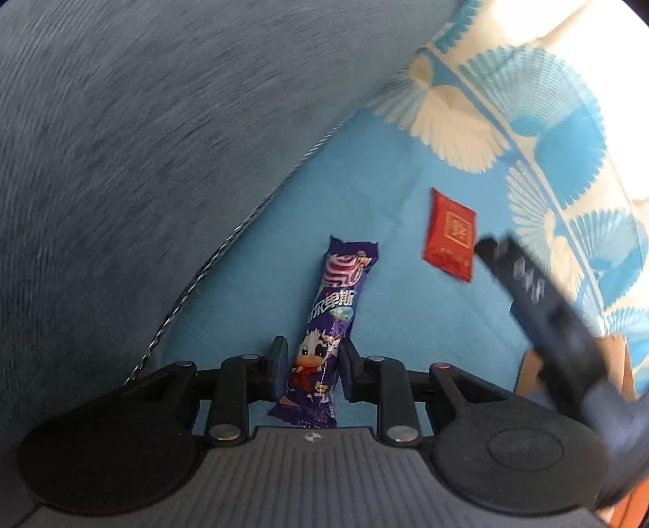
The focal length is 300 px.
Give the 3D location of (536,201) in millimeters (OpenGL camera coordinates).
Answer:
(333, 106, -357)

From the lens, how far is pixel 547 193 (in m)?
0.351

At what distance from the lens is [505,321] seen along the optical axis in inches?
10.90

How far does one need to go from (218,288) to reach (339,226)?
0.318 ft

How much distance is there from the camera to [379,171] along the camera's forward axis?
0.822ft

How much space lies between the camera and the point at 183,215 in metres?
0.074

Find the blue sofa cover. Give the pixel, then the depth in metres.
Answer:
[385,336], 0.210 metres

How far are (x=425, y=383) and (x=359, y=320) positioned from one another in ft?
0.380

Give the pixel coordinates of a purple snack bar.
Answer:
(340, 293)

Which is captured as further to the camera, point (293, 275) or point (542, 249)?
point (542, 249)

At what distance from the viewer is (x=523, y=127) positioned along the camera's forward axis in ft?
1.002

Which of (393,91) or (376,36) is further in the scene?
(393,91)

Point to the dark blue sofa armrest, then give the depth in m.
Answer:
(142, 163), 0.049 m

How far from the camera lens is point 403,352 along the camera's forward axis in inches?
8.36

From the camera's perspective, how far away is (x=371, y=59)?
0.408 feet

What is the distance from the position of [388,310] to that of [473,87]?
320 millimetres

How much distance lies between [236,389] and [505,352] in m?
0.299

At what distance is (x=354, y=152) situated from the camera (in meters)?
0.247

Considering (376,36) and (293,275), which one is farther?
(293,275)

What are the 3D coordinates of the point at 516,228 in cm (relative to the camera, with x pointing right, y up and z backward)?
(26.1, 5.6, -32.9)

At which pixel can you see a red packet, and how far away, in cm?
(448,235), 24.6 cm
